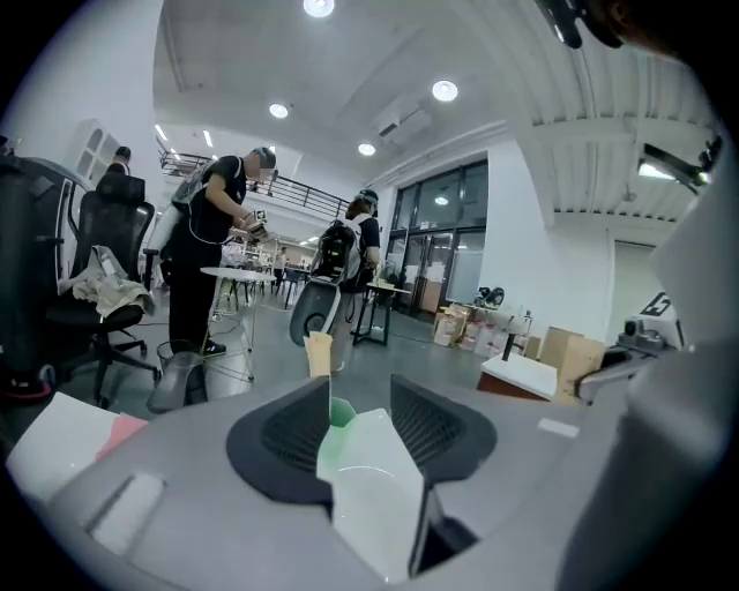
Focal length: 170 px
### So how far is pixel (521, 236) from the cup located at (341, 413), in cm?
384.6

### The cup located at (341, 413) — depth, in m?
0.247

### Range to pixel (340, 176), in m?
5.868

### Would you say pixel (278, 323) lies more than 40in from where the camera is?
Yes

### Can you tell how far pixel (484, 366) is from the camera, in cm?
77.5

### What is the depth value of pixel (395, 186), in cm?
563.1

